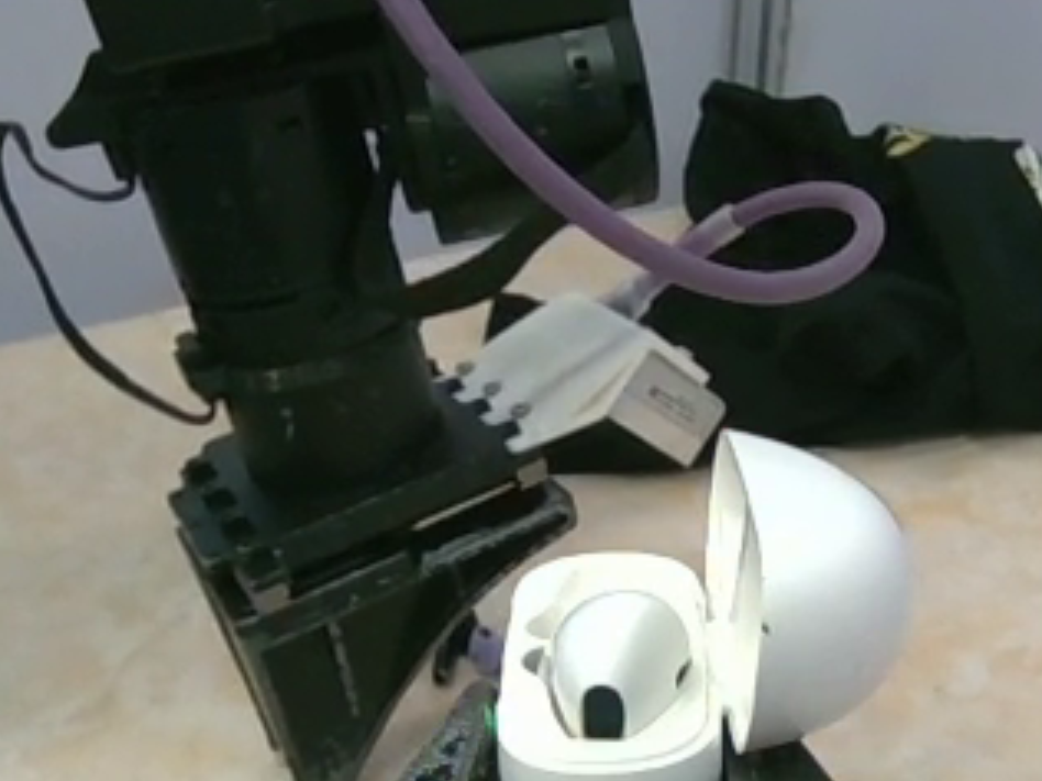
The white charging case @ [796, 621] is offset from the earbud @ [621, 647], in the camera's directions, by 1.5cm right, 0.3cm up and 0.7cm back.
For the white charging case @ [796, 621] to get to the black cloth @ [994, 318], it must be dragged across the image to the right.
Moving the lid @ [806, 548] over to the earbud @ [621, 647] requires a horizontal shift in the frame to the left.
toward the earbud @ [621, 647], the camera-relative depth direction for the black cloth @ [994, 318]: closer
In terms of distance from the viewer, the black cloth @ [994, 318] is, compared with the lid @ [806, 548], farther.
